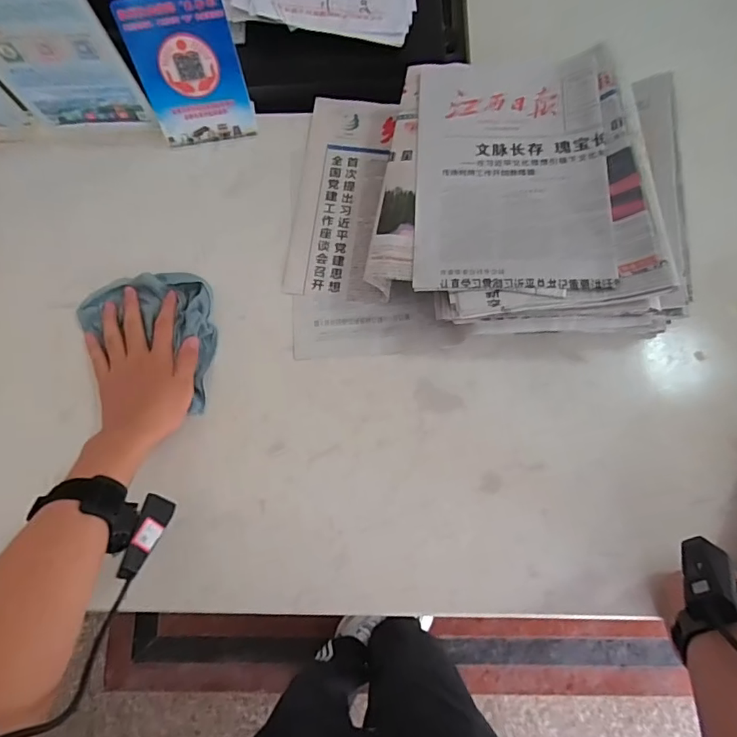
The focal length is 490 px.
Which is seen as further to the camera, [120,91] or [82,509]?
[120,91]

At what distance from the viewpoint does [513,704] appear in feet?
4.49

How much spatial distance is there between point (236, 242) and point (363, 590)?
0.42 metres

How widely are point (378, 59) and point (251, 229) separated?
27.3 cm

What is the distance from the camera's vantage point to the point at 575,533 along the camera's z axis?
1.713 ft

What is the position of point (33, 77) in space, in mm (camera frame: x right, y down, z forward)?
(-377, -328, 555)

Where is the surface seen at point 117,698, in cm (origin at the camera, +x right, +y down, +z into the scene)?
(-69.6, 91.5, 136.6)

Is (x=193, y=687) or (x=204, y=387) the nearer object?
(x=204, y=387)

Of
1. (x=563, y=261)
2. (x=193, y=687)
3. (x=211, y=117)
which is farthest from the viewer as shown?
(x=193, y=687)

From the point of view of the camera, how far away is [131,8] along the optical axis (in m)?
0.51

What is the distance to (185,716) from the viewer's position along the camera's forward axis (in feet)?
4.54

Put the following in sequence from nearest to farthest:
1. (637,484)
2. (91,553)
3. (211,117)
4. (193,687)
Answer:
(91,553)
(637,484)
(211,117)
(193,687)

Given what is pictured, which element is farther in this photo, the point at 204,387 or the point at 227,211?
the point at 227,211

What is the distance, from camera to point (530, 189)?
517 millimetres

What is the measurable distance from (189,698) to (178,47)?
5.150 feet

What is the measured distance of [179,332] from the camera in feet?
1.83

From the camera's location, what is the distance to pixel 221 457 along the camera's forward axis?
53.1 centimetres

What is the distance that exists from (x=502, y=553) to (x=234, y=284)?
0.42 metres

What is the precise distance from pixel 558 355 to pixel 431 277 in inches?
7.34

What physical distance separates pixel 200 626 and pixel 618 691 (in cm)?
121.6

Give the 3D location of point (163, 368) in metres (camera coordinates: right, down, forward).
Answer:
(-0.220, 0.000, 0.530)

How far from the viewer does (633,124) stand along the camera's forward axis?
50.4 cm

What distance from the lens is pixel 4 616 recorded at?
321mm
